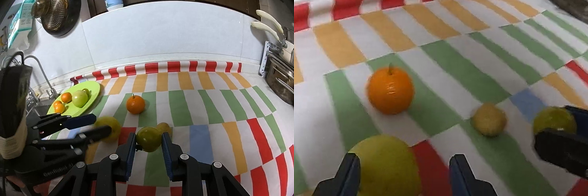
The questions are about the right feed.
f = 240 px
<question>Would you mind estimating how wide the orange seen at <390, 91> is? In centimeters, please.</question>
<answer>4.1 cm</answer>
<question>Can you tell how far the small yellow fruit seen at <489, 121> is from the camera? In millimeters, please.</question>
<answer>184 mm</answer>
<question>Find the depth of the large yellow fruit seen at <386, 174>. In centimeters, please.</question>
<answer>11.9 cm</answer>
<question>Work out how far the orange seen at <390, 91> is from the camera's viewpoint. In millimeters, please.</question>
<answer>192 mm</answer>
